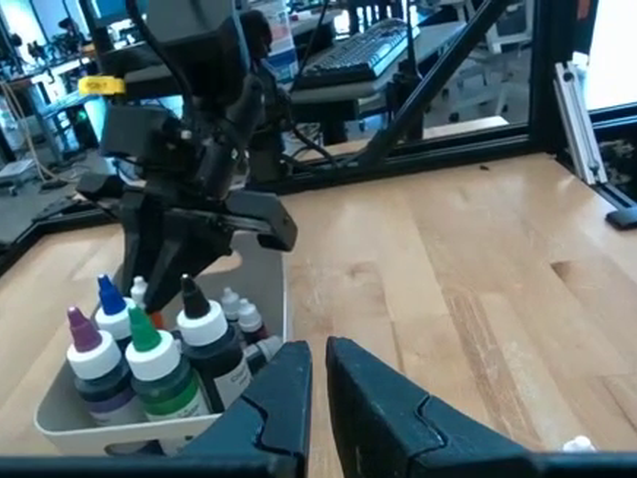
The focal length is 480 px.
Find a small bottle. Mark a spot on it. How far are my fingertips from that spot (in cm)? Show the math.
Where the fingertips would meet: pixel (313, 351), depth ≈ 11.0 cm
Small bottle: pixel (167, 386), depth ≈ 25.9 cm
Forward = object depth − fingertip depth = 25.9 − 11.0 = 14.9 cm
Right of the fingertips ≈ -6.6 cm
Down from the fingertips ≈ 4.5 cm
Distance = √(forward² + right² + down²) = √(14.9² + (-6.6)² + 4.5²) = 16.9 cm
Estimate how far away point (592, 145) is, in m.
0.530
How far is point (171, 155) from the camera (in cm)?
31.7
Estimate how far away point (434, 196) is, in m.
0.570
